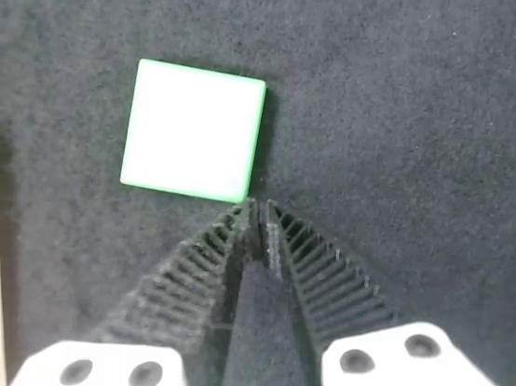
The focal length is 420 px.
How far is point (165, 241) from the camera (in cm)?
13.3
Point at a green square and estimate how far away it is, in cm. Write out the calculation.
Pixel: (194, 129)
Endpoints: (130, 120), (256, 142)
Size in pixels = sqrt((256 - 130)^2 + (142 - 120)^2) = 128 px
Real size: about 3.6 cm
Depth = focal length * real size / size in pixels = 420 * 3.6 / 128 = 11.8 cm
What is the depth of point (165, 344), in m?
0.08
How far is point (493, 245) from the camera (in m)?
0.13
